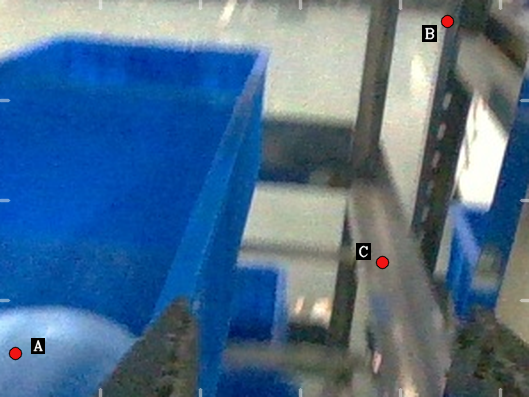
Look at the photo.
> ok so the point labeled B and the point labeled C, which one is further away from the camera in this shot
The point labeled B.
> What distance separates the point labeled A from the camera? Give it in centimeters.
55.1 centimetres.
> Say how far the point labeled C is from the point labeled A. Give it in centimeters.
37.4 centimetres.
